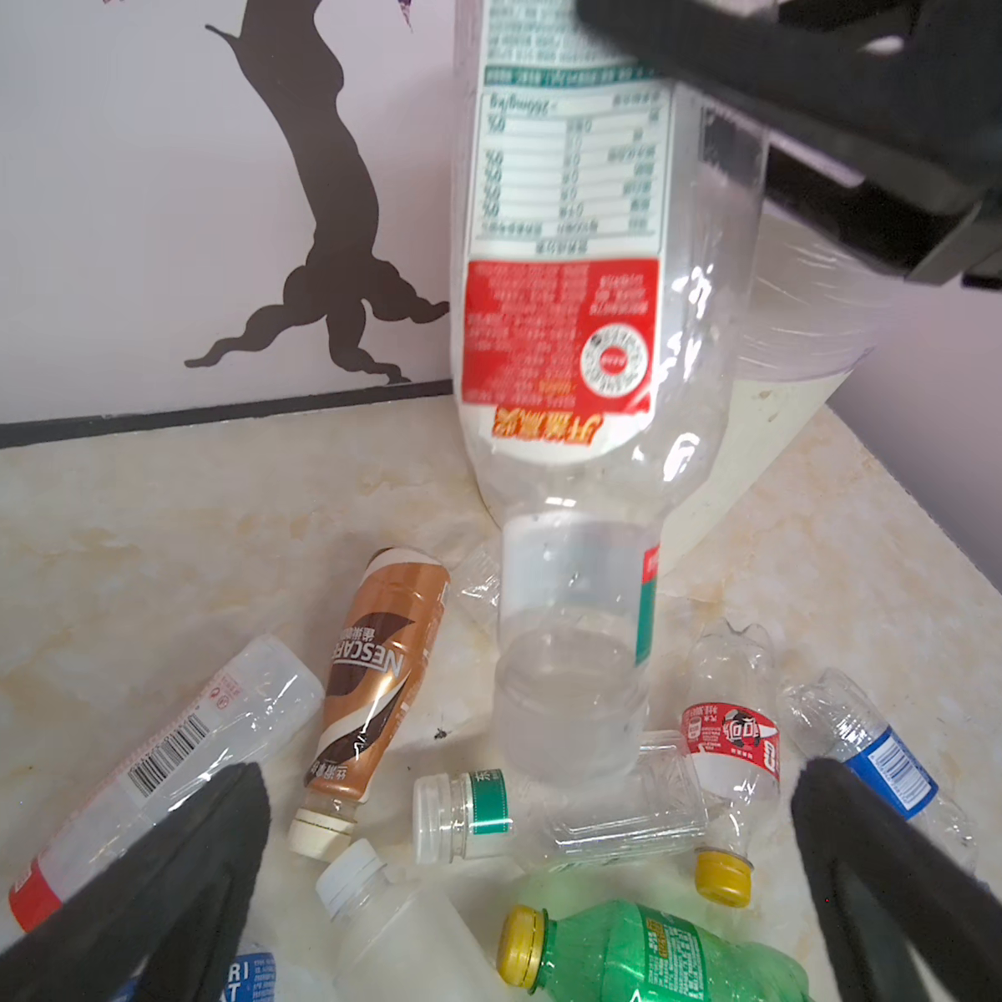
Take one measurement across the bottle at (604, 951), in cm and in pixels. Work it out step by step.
Actual size ≈ 15.0 cm
Opposite edges: (497, 951), (776, 951)
Apparent size = 776 − 497 = 279 px
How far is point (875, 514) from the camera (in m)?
0.594
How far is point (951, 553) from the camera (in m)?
0.583
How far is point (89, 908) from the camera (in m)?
0.062
